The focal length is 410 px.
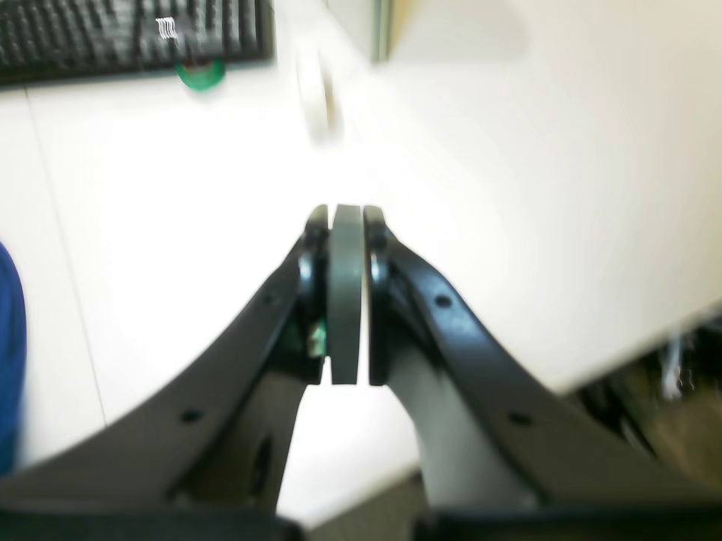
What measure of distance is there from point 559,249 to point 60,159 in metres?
0.54

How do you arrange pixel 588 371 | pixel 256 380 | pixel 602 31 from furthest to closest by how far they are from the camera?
pixel 602 31 → pixel 588 371 → pixel 256 380

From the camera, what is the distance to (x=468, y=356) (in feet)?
0.23

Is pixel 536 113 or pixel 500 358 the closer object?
pixel 500 358

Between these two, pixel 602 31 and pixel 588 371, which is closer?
pixel 588 371

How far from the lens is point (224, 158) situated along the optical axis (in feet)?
1.47

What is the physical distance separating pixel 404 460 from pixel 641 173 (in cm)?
37.6

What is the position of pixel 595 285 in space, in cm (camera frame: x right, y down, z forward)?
(22.2, 1.5, 39.4)

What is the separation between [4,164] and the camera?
453 millimetres

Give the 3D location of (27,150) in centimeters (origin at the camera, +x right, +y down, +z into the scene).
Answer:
(-37.9, -13.6, 45.8)

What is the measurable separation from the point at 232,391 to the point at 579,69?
0.56 m

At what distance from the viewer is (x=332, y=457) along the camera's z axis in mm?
349

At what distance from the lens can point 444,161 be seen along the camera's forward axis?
1.451ft

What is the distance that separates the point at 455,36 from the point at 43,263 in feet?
1.72

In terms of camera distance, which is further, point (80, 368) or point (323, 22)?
point (323, 22)

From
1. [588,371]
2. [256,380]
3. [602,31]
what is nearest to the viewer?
[256,380]

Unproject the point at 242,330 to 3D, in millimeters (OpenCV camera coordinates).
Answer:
(-22, 11, 76)

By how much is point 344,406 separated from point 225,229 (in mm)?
212

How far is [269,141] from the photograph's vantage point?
455 millimetres

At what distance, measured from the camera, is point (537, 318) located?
38.6 centimetres

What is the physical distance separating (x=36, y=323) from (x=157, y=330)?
0.12m

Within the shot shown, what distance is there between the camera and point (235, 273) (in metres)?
0.41

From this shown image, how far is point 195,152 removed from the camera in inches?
17.78
